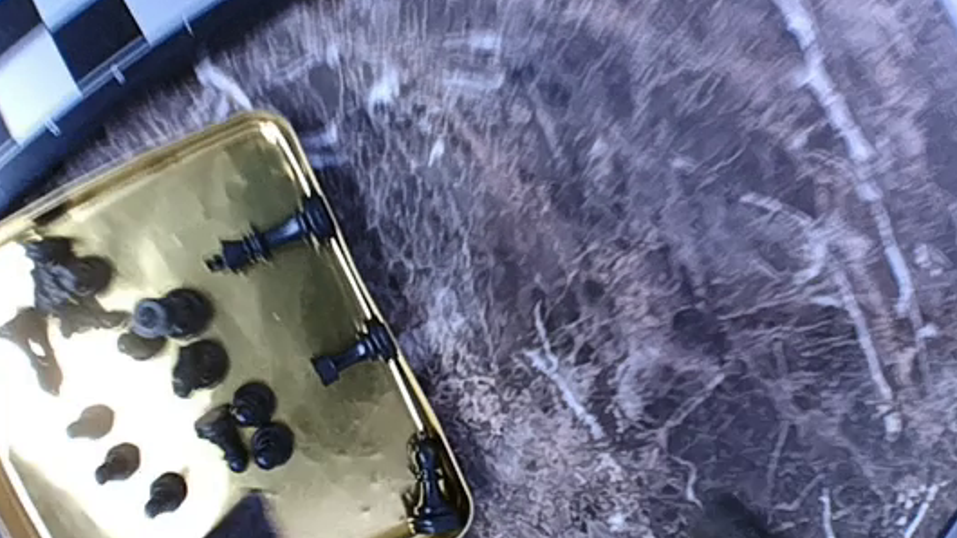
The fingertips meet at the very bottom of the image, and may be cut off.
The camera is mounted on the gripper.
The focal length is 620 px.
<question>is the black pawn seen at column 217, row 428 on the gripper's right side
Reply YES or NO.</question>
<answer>NO.</answer>
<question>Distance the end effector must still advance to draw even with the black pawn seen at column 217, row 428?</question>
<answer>About 0.083 m.</answer>
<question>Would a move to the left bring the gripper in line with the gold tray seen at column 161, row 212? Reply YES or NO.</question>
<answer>YES.</answer>
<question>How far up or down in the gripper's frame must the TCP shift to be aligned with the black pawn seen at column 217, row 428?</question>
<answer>0.068 m down.</answer>
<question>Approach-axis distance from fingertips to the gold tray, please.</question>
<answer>About 0.124 m.</answer>
